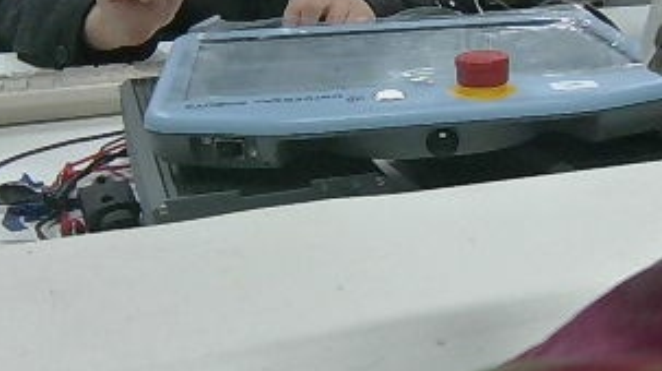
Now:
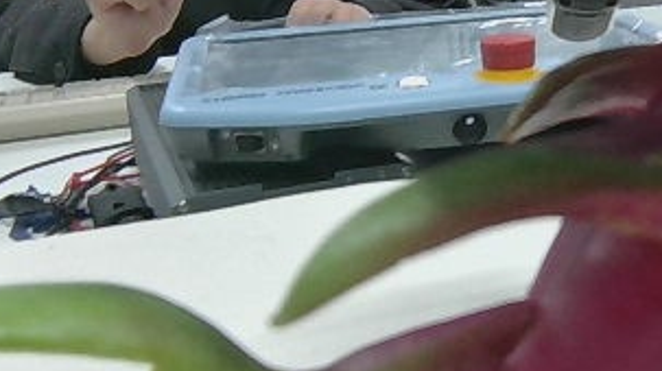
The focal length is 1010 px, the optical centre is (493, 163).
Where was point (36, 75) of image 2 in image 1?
[37, 57]
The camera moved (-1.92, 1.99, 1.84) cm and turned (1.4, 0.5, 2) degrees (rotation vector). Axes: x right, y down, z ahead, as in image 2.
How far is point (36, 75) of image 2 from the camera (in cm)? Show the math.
Same point in image 1: (37, 57)
Lens distortion: small
Corrected for the turn = (37, 57) rotated by (-1.4, -0.5, -2) degrees = (24, 98)
Disparity in y = 98 - 75 = 23 px
Pixels from centre = 98 - 163 = -65 px
Depth = (focal length * move down - pixels from centre * move ahead) / disparity = (1010 * 1.99 - (-65) * 1.84) / 23 = (2009.9 - (-119.6)) / 23 = 2129.5 / 23 = 92.6 cm
